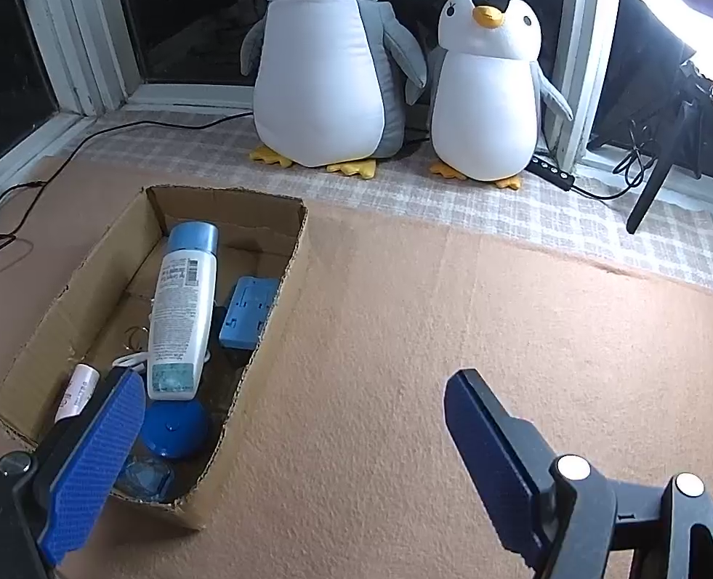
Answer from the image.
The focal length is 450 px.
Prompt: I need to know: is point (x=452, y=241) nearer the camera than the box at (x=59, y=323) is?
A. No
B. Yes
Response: A

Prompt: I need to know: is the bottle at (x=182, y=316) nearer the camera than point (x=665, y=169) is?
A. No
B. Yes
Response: B

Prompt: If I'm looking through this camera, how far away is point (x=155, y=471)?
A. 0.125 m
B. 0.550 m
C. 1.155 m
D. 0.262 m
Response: D

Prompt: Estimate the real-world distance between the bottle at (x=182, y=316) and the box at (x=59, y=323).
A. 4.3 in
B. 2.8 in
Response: A

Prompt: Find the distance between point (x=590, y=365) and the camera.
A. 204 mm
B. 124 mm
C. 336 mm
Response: C

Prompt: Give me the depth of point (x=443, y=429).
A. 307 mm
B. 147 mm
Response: A

